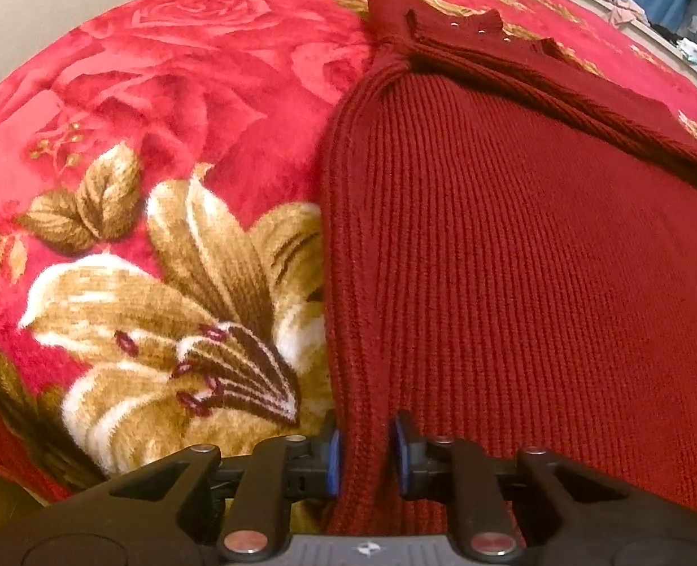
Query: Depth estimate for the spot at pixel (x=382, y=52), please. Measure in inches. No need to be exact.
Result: Estimated at 12in.
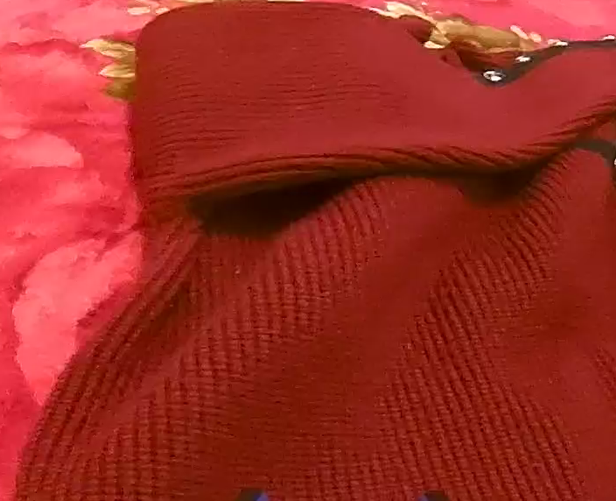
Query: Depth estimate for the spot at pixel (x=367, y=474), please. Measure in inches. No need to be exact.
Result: Estimated at 9in.
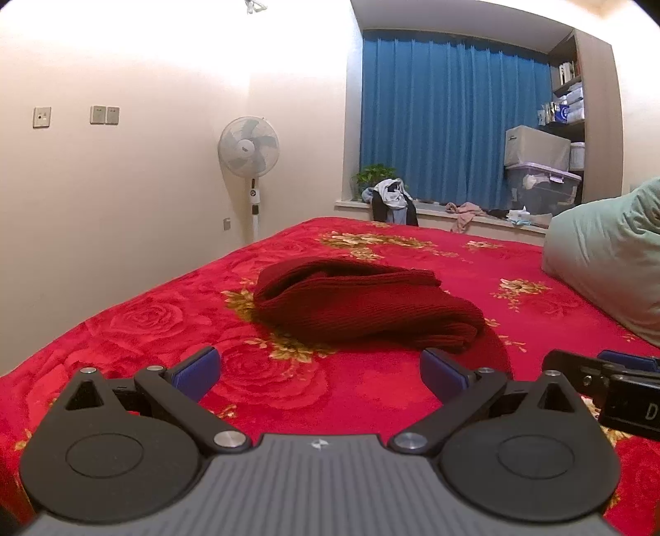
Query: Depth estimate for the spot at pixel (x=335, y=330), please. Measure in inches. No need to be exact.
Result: Estimated at 18in.
